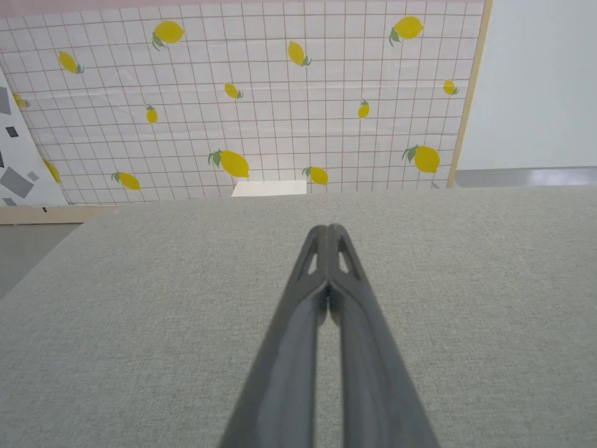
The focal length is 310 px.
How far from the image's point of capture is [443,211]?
36.7 centimetres

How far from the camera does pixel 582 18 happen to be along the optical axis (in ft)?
2.572

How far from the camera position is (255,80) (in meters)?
0.790

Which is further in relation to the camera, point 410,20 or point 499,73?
point 499,73

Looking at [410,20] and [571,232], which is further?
[410,20]

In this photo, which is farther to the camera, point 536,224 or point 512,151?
point 512,151

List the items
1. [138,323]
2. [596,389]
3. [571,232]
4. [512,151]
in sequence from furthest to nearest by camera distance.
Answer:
[512,151] > [571,232] > [138,323] > [596,389]

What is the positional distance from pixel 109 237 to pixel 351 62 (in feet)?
2.227

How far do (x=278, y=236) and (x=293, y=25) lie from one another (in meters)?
0.616

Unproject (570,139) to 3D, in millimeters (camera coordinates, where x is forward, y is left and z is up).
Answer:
(997, -978, 305)

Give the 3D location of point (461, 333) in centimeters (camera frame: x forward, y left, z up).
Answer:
(22.3, -12.4, -8.3)

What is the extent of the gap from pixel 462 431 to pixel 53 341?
1.033 feet

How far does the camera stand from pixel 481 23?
70.0 cm

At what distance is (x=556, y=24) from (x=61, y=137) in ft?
4.884

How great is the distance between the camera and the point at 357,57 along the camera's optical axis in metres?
0.752

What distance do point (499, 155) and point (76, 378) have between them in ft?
4.110

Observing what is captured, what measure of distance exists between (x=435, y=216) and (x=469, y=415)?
0.229m

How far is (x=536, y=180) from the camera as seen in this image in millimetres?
1103

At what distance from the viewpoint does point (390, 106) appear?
818 mm

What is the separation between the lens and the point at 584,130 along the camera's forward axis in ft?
3.209

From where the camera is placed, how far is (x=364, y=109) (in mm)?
826

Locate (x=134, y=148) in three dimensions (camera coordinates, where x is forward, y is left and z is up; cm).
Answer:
(90.9, 48.3, 22.3)

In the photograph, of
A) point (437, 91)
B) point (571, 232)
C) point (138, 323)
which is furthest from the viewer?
point (437, 91)
